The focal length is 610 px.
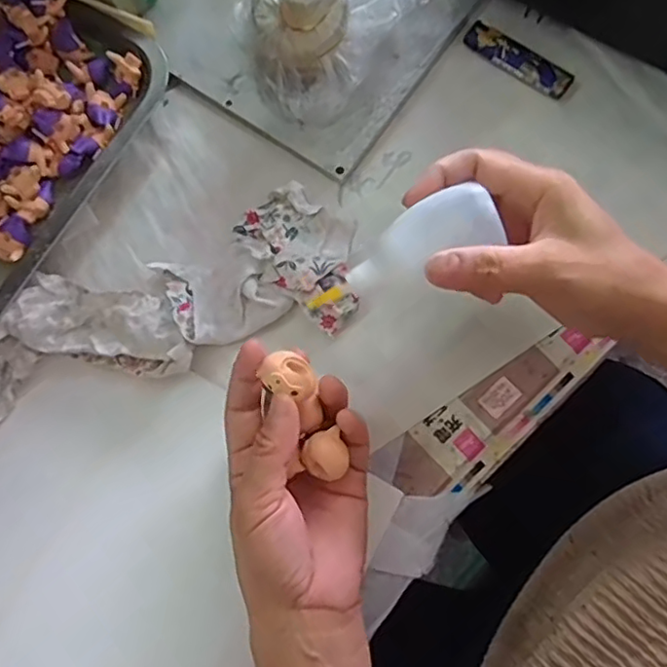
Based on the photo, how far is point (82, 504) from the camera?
0.39 meters

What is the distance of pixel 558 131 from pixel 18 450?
16.34 inches

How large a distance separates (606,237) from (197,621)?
1.050ft

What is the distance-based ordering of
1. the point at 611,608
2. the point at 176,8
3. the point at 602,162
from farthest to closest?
the point at 176,8
the point at 602,162
the point at 611,608

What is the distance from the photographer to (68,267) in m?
0.41

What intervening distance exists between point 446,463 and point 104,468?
8.55 inches

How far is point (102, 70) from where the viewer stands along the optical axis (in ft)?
1.37

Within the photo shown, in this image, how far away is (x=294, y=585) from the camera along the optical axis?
30.1 centimetres

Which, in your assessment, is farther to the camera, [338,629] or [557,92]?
[557,92]

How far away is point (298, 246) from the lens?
391 millimetres

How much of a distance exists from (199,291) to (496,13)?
0.942 ft

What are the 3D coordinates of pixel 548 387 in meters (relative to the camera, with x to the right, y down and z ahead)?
(0.135, 0.033, 0.386)

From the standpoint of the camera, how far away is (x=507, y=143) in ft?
1.37

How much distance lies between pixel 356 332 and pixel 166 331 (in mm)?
120

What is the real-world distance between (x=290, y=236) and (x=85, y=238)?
0.14 meters

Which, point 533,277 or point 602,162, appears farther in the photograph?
point 602,162

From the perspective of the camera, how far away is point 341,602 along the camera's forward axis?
310mm

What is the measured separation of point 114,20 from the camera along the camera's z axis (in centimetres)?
41.8

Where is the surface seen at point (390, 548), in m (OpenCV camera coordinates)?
(0.034, 0.128, 0.370)

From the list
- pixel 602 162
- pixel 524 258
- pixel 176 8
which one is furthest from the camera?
pixel 176 8

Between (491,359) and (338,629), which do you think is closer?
(338,629)

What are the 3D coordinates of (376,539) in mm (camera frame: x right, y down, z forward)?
(25, 122, 369)

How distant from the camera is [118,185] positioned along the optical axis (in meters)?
0.42
